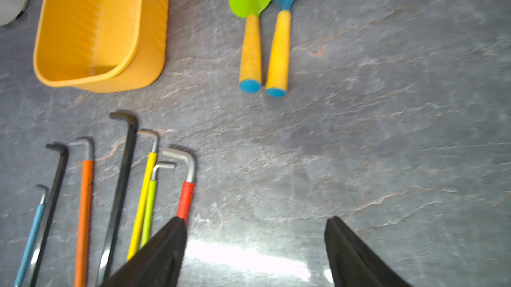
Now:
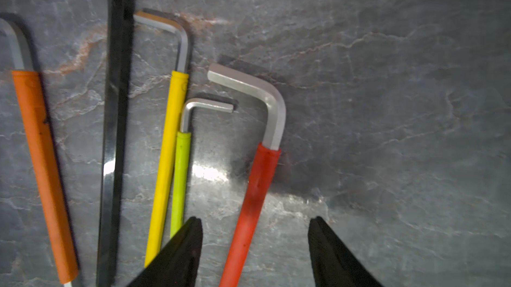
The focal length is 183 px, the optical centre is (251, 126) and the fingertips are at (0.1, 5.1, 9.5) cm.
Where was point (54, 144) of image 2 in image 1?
[91, 196]
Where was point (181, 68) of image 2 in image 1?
[153, 150]
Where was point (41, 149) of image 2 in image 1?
[85, 198]
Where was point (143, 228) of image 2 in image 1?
[128, 243]
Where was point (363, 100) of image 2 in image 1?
[228, 155]
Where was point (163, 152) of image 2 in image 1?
[142, 191]
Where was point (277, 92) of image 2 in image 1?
[190, 156]
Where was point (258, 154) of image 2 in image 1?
[184, 187]
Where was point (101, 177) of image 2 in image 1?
[111, 212]
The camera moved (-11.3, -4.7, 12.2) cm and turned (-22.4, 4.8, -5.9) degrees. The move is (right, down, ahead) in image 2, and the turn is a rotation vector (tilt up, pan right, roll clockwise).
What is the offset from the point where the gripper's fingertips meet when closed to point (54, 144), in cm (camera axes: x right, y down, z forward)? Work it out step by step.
Match in image 1: (91, 196)
Lens distortion: small, but non-square pixels can throw off triangulation
Depth by eye ≈ 13.7 cm
Right of the camera ≈ -14.9 cm
Down from the camera ≈ 1.3 cm
Offset = (right, down, depth) − fingertips = (-14.9, 1.3, 13.7) − (0.1, 5.1, 9.5) = (-15.0, -3.8, 4.2) cm
Between the fingers? no
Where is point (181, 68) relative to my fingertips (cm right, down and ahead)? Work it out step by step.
Match in image 1: (153, 150)
Lens distortion: small
Corrected for the turn = (153, 150) rotated by (22.4, -4.8, 5.9) degrees = (130, 64)
Shift in x = 130 − 181 = -51 px
Pixels from centre = 130 − 251 = -121 px
Depth = (focal length × move right − pixels from centre × move ahead) ÷ shift = (183 × (-11.3) − (-121) × 12.2) ÷ (-51) = (-2067.9 − (-1476.2)) ÷ (-51) = -591.7 ÷ (-51) = 11.6 cm
Right of the camera ≈ -4.5 cm
Down from the camera ≈ -3.4 cm
Offset = (right, down, depth) − fingertips = (-4.5, -3.4, 11.6) − (0.1, 5.1, 9.5) = (-4.6, -8.5, 2.1) cm
Between the fingers? no
